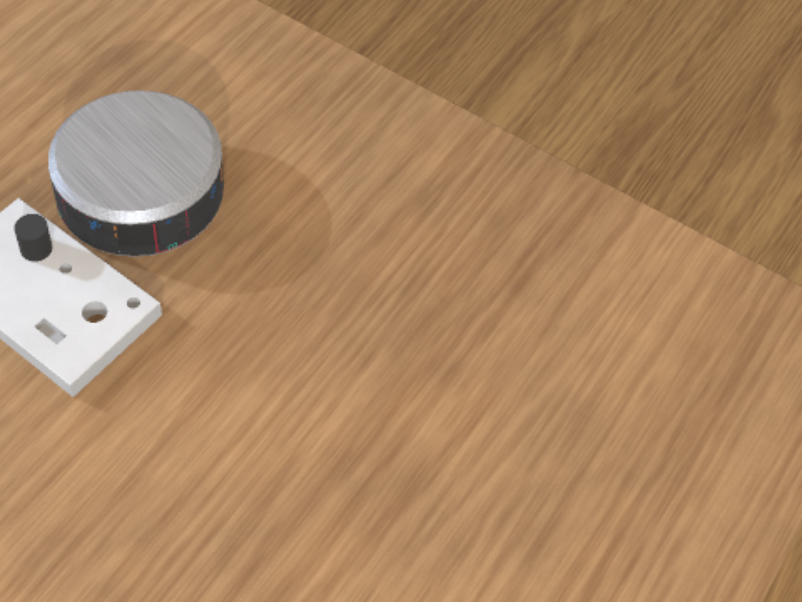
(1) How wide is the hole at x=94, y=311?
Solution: 1.2 centimetres
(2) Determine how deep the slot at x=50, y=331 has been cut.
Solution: 0.5 centimetres
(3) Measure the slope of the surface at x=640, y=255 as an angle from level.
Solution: 0°
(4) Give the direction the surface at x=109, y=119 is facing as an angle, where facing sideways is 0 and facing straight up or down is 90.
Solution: 90°
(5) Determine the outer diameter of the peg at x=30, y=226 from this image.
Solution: 1.6 centimetres
